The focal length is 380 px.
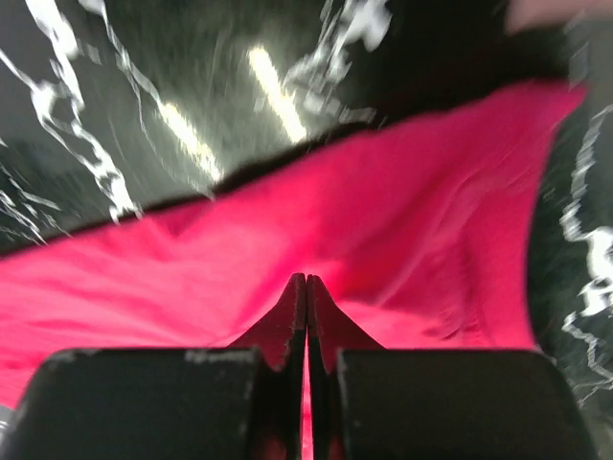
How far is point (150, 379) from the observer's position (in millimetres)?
33

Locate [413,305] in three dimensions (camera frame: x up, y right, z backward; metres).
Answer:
(-0.032, 0.047, -0.170)

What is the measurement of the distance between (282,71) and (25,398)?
107mm

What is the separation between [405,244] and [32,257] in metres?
0.21

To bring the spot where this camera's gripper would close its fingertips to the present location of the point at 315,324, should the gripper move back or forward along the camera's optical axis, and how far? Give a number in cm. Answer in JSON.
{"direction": "back", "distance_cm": 5.4}

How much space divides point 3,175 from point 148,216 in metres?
0.07

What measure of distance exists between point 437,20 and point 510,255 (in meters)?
0.09

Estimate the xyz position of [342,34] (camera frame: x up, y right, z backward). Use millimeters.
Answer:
(56, 9, -105)

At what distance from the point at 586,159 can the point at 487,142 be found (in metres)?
0.03

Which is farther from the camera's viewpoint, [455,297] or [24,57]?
[455,297]

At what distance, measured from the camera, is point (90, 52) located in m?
0.12

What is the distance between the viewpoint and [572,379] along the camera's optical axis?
0.662ft

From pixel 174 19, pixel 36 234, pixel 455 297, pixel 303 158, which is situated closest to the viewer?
pixel 174 19

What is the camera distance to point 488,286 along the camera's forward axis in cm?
15.8

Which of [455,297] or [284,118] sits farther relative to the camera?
[455,297]

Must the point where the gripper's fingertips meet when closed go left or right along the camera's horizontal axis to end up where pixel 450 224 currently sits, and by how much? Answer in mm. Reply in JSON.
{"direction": "right", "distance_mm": 55}

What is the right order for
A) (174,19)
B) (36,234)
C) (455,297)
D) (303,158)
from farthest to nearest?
1. (36,234)
2. (455,297)
3. (303,158)
4. (174,19)

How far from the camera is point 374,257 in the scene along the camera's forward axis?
15.8cm

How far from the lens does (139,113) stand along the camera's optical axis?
13.6cm

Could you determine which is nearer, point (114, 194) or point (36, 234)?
point (114, 194)

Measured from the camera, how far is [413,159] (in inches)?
4.96

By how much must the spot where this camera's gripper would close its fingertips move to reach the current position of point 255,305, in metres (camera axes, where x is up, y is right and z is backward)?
(-0.019, -0.028, -0.051)

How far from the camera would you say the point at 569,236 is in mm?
137

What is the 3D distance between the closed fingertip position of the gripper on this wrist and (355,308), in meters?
0.04

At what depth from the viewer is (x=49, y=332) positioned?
27.5 cm

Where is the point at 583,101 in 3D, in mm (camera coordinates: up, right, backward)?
(38, 77, -105)

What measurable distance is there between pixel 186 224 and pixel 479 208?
0.398 feet
